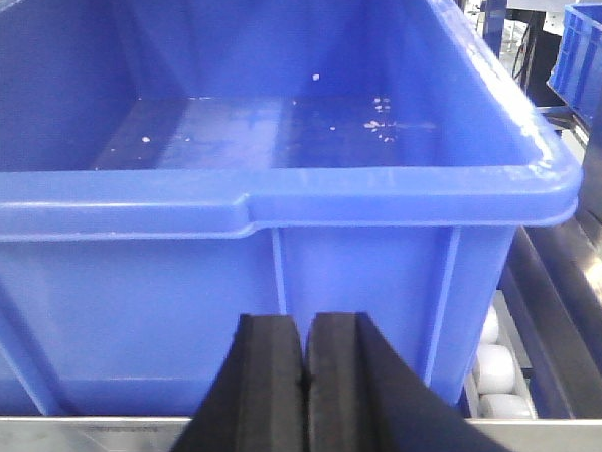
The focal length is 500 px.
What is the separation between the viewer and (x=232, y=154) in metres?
0.524

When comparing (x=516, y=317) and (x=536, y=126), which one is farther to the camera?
(x=516, y=317)

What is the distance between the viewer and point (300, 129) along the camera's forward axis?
0.564 metres

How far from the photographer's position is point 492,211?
17.1 cm

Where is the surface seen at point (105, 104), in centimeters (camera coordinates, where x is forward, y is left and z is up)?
(54.4, 21.2, 13.2)

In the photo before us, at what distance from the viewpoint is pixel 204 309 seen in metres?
0.227

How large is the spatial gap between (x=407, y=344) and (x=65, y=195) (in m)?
0.167

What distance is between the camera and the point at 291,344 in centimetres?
9.9

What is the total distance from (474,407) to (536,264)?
127 mm

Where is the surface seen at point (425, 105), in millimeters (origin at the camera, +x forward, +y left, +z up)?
(367, -91, 89)

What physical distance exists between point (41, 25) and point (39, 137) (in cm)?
9.7

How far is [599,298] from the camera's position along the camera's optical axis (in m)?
0.314

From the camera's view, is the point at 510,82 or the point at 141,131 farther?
the point at 141,131

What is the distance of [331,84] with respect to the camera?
0.626 meters

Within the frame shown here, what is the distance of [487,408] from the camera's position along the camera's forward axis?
30.3 centimetres

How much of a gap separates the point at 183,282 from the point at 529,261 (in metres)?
0.278

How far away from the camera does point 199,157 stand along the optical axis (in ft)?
1.710

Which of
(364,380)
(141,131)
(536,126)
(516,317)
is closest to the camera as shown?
(364,380)

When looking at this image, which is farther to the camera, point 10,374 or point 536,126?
point 10,374

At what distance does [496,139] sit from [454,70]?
8.6 centimetres

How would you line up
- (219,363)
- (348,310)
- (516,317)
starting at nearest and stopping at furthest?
1. (348,310)
2. (219,363)
3. (516,317)

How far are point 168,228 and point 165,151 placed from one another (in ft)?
1.244

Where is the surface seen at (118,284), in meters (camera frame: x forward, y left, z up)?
(0.217, 0.078, -0.025)
